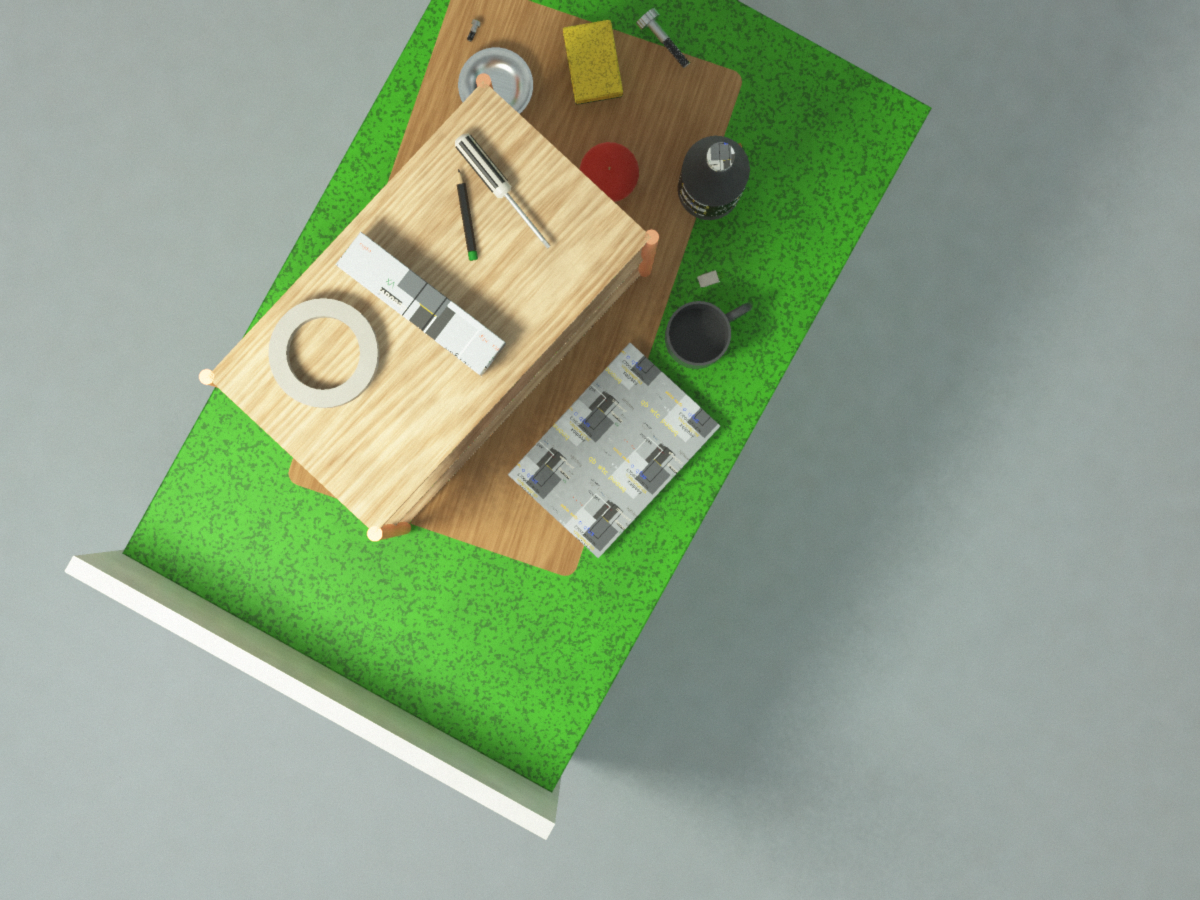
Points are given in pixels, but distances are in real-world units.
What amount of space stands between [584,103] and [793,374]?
0.79 meters

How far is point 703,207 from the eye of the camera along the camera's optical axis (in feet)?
9.69

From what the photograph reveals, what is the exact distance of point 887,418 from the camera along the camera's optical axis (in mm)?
3744

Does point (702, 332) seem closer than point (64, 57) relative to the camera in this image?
Yes

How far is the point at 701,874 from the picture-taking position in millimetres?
3734

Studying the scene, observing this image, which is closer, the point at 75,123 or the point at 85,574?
the point at 85,574

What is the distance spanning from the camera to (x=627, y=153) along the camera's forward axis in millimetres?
3024

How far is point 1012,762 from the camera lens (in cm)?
373.6

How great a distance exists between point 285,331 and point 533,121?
0.57m

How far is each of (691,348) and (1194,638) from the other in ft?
3.56

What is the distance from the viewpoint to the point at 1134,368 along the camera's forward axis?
12.288 ft

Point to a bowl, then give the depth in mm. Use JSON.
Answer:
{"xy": [502, 74], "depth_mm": 3074}

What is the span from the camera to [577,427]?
9.993ft

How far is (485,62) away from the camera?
10.073 ft

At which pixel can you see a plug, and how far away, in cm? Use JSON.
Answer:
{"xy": [709, 278], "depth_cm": 306.9}

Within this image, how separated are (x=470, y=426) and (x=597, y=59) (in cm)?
59.7

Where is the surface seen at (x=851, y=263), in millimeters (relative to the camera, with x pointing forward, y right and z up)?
(3748, 367, 272)

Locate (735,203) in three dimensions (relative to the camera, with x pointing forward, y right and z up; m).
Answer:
(3.001, 0.158, 0.288)

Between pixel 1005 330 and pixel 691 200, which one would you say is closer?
pixel 691 200
